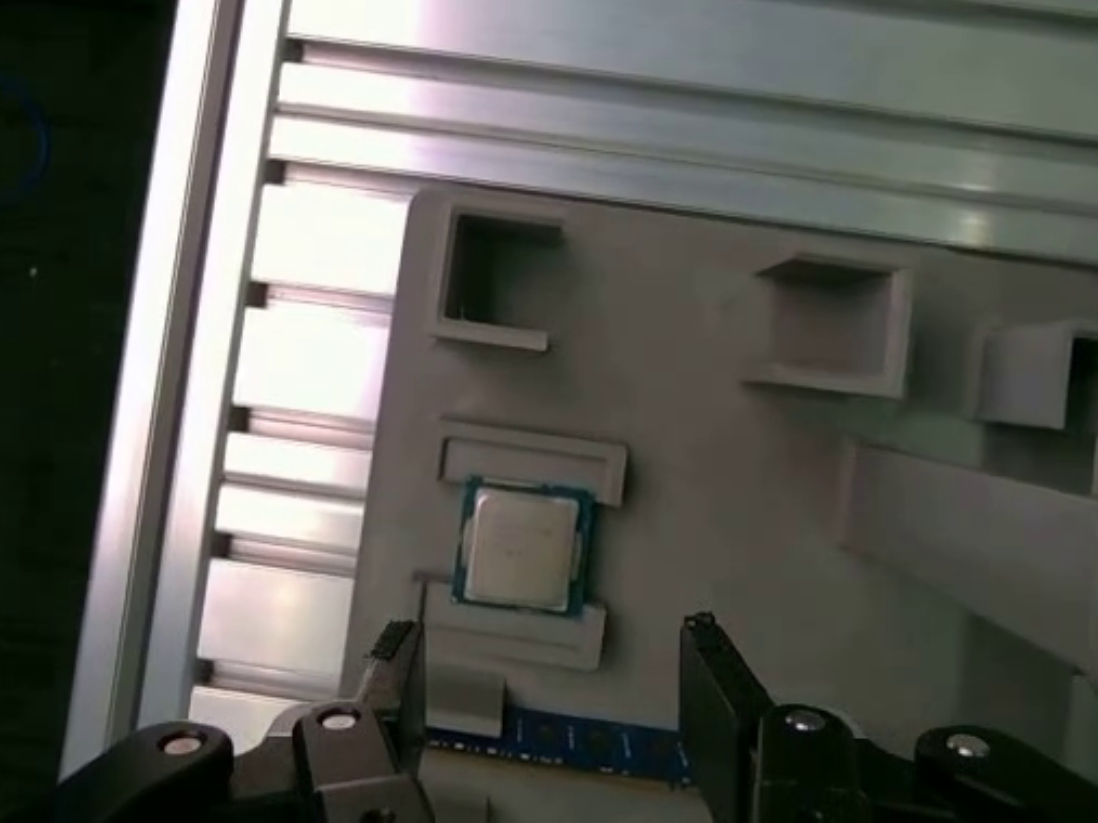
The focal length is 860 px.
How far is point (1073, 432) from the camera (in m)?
0.248
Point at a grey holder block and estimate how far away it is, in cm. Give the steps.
Position in the image: (520, 455)
Edges: (441, 450), (623, 476)
Size in the image = sqrt((623 - 441)**2 + (476 - 450)**2) = 184 px
True size ~ 5.4 cm
Depth = focal length * true size / size in the image = 860 * 5.4 / 184 = 25.2 cm
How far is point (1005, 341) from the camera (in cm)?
24.6
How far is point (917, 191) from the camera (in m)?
0.272
